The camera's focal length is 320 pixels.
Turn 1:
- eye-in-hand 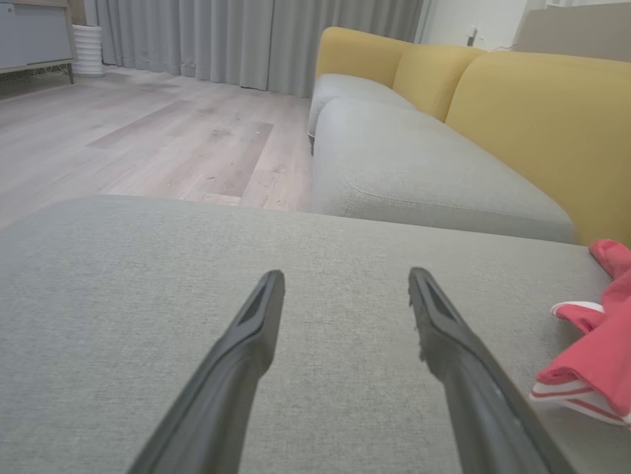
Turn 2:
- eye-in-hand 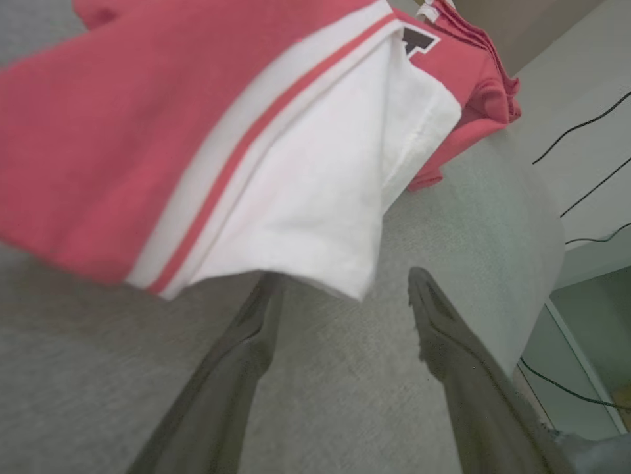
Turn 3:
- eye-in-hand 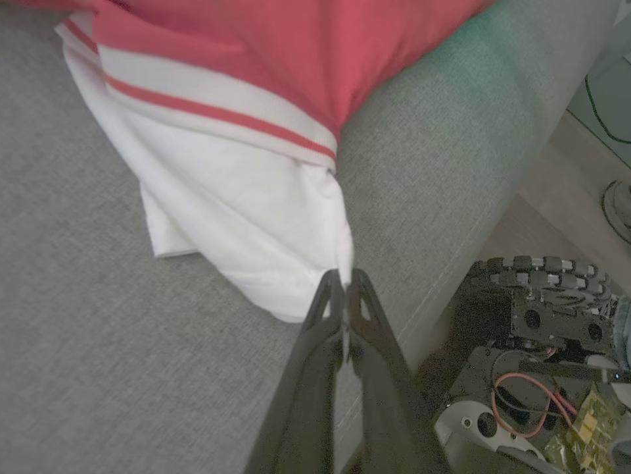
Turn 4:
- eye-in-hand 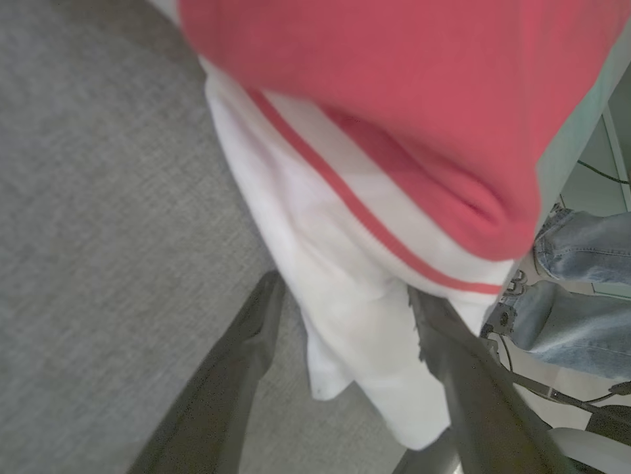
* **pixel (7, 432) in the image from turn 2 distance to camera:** 0.3 ft
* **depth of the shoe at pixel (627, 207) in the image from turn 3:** 2.1 ft
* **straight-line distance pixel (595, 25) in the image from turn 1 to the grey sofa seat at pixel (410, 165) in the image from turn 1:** 3.6 ft
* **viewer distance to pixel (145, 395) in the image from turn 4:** 0.3 ft
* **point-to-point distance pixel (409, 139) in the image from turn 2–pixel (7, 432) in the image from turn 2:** 0.5 ft
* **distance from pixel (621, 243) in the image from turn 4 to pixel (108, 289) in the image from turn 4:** 3.0 ft
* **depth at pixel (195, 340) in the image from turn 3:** 0.4 ft
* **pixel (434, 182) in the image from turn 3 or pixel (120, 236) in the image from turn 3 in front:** Pixel (120, 236) in the image from turn 3
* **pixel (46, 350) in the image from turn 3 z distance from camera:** 0.4 ft
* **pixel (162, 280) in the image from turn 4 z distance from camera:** 0.3 ft
